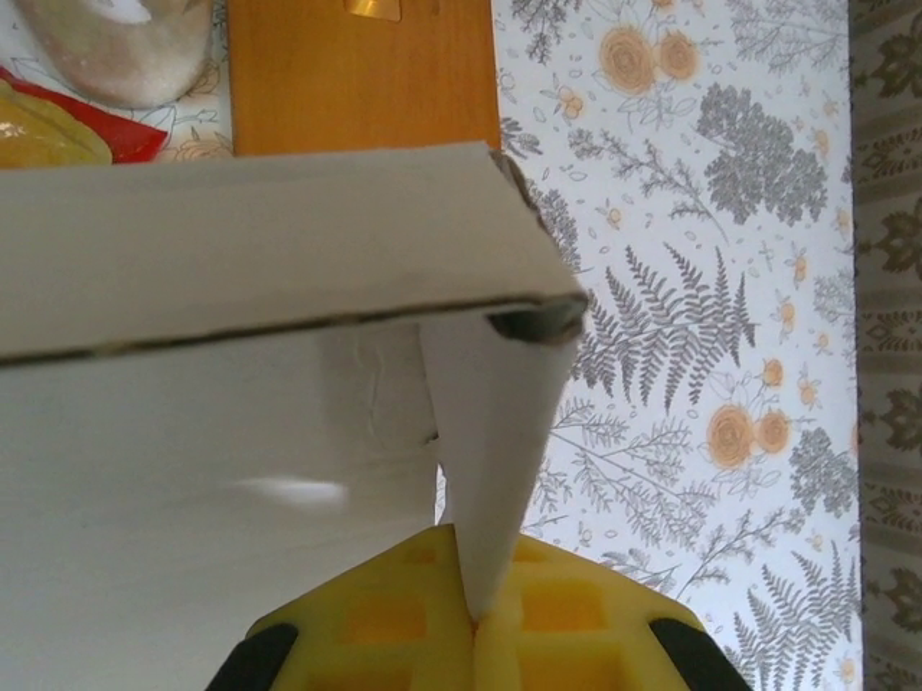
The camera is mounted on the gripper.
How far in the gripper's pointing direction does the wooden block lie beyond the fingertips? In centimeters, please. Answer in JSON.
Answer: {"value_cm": 19.3}
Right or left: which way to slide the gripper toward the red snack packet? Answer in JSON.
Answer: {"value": "left"}
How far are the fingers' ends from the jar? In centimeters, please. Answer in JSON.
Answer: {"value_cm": 19.9}
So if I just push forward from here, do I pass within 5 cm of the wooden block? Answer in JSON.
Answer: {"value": false}
